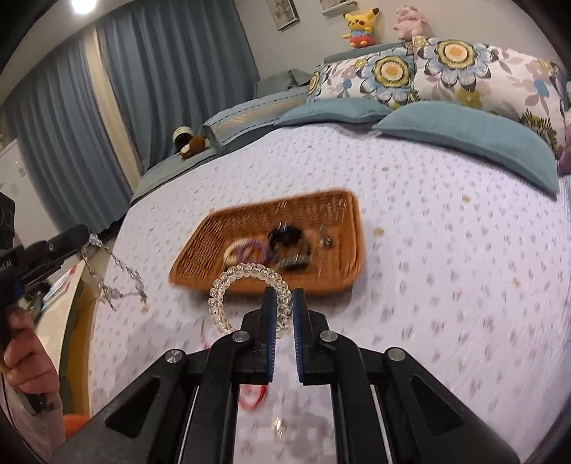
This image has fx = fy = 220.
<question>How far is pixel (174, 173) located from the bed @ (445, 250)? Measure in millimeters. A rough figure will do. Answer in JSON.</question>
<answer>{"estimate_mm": 1446}</answer>
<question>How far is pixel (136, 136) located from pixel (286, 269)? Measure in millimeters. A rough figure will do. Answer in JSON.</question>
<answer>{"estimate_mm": 2312}</answer>
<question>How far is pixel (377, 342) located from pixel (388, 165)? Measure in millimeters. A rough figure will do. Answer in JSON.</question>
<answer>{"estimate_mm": 461}</answer>
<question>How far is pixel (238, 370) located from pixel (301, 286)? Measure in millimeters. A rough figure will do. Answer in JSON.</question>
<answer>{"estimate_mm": 166}</answer>
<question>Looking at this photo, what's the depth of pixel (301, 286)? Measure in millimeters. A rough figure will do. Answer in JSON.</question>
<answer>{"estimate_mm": 227}</answer>
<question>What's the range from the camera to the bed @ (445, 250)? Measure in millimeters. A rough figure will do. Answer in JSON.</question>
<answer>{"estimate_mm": 261}</answer>
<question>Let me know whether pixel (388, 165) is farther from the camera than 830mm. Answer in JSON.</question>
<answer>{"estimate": false}</answer>
